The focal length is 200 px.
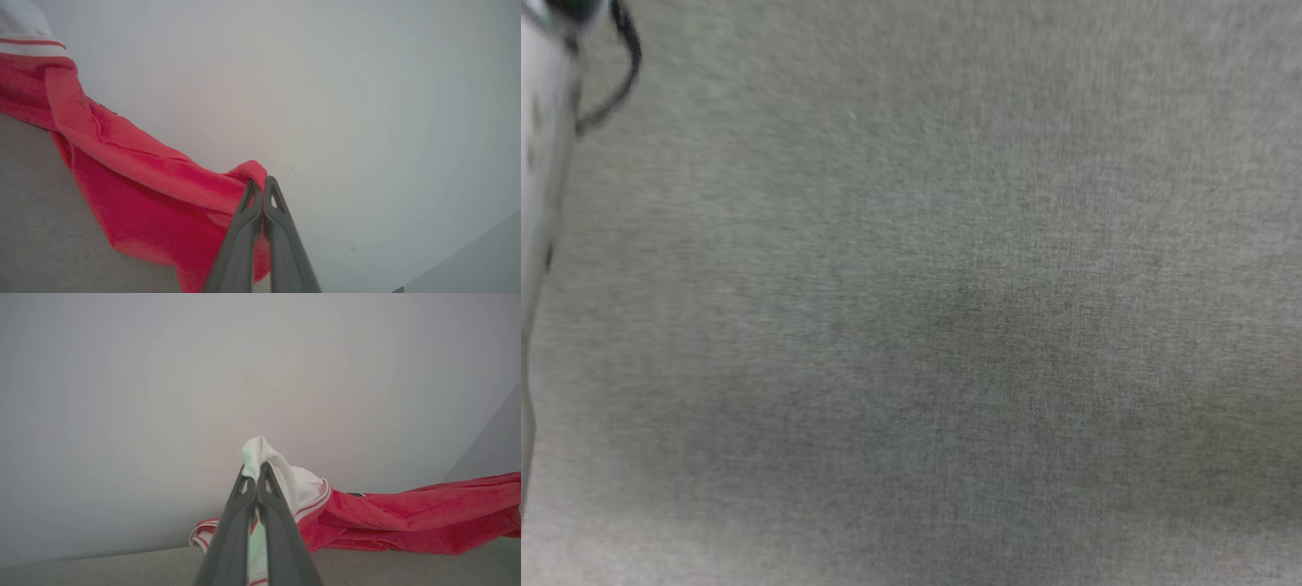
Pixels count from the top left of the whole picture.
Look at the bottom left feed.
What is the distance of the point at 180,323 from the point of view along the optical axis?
0.715 ft

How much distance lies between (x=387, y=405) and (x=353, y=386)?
0.08 meters

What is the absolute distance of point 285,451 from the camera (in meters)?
0.33

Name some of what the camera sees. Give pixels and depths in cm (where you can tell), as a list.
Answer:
- garment (407,521)
- plain pale wall (203,374): 23.8 cm

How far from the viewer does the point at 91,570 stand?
0.582ft

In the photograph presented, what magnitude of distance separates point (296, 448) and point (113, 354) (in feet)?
0.90

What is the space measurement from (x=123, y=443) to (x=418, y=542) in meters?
0.39

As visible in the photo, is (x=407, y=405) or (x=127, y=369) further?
(x=407, y=405)

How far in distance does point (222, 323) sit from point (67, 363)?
0.18 meters

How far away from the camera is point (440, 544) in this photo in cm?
22.6

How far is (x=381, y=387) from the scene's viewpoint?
294 mm

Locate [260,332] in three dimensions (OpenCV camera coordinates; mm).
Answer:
(1, -120, 235)

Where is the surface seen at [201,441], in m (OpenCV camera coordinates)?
(-0.083, 0.011, 0.289)

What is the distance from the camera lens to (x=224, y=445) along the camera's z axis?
0.30m

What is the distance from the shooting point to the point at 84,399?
0.751ft

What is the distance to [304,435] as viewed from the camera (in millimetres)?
317
